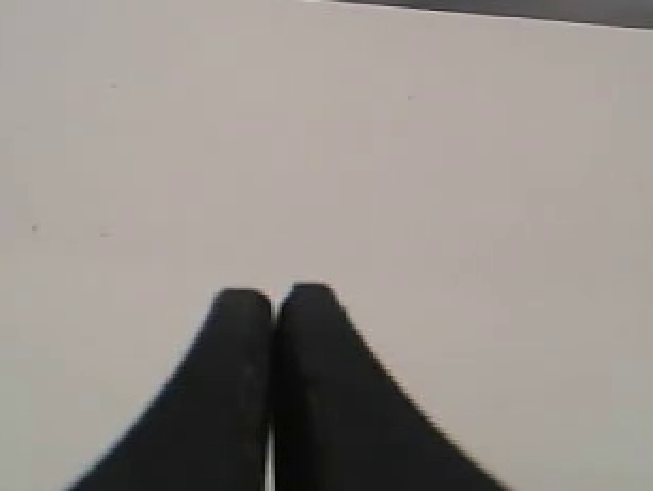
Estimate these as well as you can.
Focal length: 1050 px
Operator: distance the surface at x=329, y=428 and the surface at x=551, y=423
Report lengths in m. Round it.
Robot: 0.32 m
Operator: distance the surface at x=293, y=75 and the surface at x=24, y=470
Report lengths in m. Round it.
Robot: 0.30 m
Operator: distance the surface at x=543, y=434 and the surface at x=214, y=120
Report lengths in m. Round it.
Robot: 0.24 m
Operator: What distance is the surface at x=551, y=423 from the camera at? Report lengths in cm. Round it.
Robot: 39 cm
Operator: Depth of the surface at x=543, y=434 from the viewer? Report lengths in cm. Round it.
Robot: 39 cm
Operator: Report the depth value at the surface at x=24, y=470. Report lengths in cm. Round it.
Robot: 35 cm
